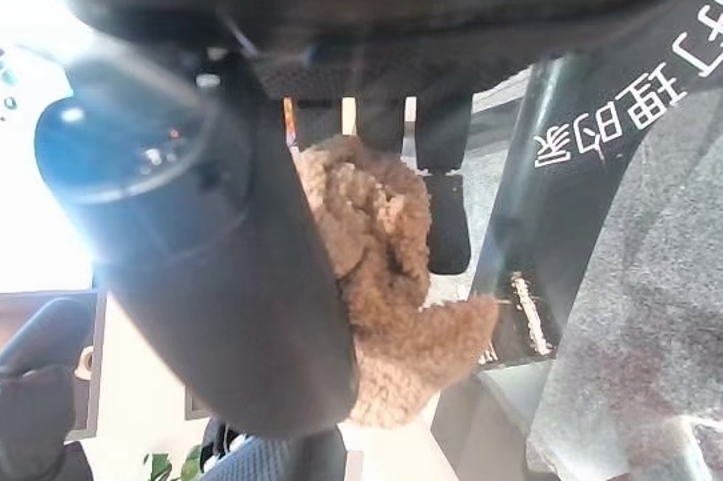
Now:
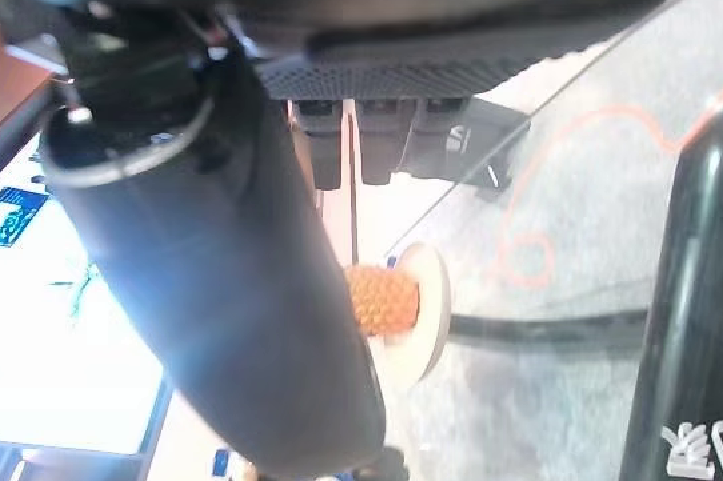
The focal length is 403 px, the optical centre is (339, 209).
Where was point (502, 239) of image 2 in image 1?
hidden
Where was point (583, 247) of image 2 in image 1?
hidden
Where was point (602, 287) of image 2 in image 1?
hidden
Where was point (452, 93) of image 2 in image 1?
on the gripper
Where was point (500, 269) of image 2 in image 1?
hidden
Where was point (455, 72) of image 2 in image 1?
on the gripper
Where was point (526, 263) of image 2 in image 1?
hidden
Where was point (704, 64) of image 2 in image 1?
out of view
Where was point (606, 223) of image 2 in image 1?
out of view
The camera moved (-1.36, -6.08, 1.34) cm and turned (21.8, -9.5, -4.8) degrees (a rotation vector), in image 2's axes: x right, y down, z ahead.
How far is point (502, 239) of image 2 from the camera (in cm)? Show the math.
Same point in image 1: hidden, so can't triangulate
Estimated depth ≈ 44.6 cm
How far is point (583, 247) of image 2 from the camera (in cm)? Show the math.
Same point in image 1: hidden, so can't triangulate
Estimated depth ≈ 34.1 cm
